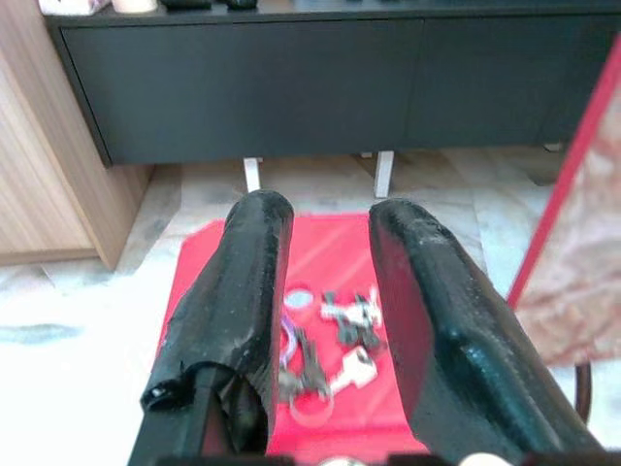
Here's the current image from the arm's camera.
* **camera-to-surface at <93, 32> distance:** 80 centimetres
* **the surface at <128, 192> depth value:** 111 centimetres
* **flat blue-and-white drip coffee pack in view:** false
* **pixel of the keys:** <358, 368>
